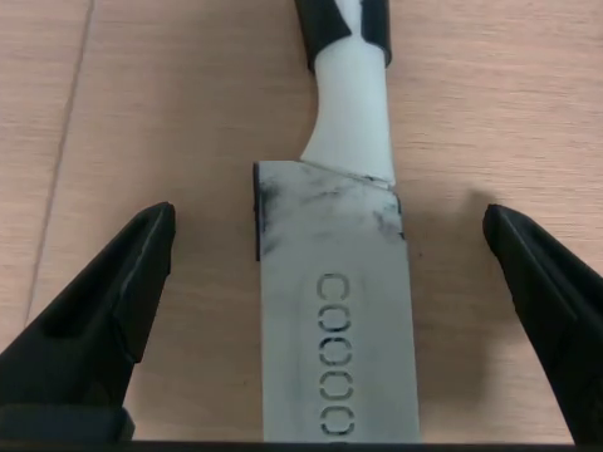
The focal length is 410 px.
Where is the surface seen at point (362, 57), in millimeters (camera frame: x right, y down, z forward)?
(19, -54, 130)

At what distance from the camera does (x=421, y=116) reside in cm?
14.4

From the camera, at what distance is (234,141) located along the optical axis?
145mm

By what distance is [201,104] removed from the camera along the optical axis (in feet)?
0.480

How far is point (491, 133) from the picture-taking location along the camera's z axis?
0.470 feet

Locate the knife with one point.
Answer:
(334, 289)

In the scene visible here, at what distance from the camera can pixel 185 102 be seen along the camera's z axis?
0.146 m

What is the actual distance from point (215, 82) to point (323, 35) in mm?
42

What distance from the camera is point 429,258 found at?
0.134 meters

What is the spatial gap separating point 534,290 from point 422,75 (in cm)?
8.6

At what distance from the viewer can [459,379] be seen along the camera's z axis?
0.128m

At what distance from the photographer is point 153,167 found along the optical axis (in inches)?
5.68

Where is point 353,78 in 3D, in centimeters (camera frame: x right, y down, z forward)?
(1.6, -4.6, 12.8)

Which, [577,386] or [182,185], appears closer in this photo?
[577,386]

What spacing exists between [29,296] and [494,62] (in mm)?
180

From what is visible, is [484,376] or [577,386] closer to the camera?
[577,386]

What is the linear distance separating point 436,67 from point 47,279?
15.4cm
